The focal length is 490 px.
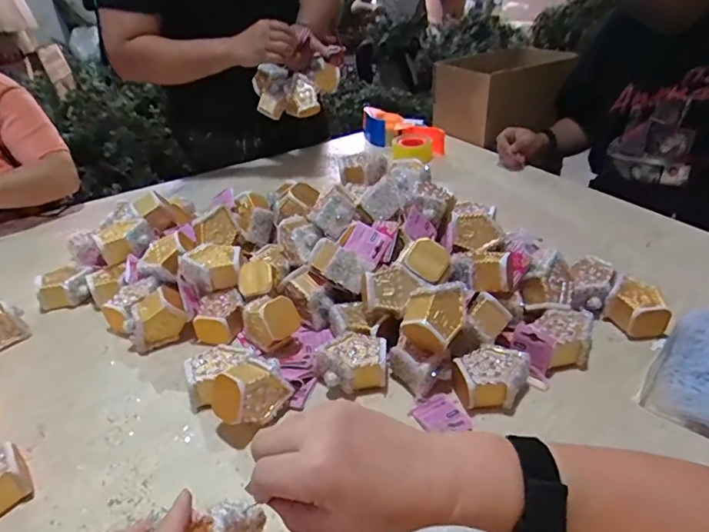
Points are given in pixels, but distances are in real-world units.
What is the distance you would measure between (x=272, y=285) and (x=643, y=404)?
18.81 inches

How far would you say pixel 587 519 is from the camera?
0.942ft

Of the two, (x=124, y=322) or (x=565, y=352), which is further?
(x=124, y=322)

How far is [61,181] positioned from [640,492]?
1.11 m

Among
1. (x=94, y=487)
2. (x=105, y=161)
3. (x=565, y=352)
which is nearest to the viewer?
(x=94, y=487)

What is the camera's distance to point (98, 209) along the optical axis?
1057 millimetres

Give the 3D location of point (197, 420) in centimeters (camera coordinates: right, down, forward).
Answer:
(-18.0, 17.8, 55.8)

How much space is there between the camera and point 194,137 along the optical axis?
1.20m

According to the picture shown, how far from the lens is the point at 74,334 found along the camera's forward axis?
0.70 m

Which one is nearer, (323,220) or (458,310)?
(458,310)

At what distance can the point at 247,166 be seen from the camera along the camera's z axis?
1208 mm

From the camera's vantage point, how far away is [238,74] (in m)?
1.11

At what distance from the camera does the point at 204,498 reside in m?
0.48

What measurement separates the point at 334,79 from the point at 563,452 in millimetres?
954

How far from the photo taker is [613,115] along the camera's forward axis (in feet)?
3.50

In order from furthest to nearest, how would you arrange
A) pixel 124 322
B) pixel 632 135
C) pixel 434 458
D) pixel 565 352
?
1. pixel 632 135
2. pixel 124 322
3. pixel 565 352
4. pixel 434 458

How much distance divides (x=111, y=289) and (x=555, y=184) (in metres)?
0.85

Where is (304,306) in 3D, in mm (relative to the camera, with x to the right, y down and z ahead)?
(-67, 54, 656)

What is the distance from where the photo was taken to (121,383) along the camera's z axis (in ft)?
2.02

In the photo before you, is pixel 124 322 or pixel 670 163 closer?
pixel 124 322

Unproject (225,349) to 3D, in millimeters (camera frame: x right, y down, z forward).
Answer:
(-157, 102, 594)

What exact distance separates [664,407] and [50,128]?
3.940 feet

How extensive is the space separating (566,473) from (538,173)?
86.2cm
